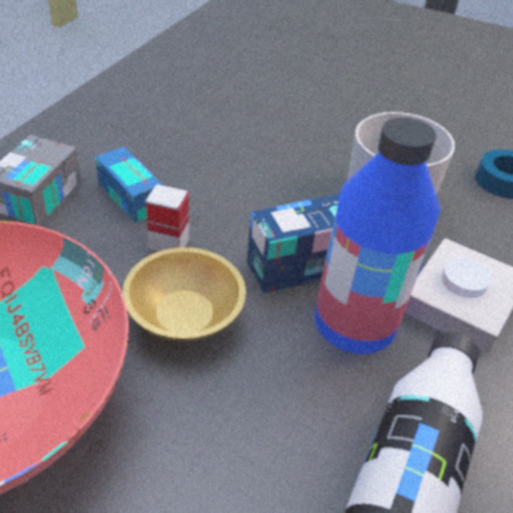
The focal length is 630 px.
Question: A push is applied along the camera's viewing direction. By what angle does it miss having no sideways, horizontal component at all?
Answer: 46°

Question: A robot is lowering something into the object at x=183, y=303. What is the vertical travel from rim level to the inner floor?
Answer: 0.024 meters

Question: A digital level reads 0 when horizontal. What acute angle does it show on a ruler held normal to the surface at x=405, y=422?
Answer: 58°

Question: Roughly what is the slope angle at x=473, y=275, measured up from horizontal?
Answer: 0°

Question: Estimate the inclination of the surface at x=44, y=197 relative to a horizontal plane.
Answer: 90°

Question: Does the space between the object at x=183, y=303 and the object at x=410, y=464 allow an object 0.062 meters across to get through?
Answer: Yes

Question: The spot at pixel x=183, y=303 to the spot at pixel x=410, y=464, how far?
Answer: 0.204 meters

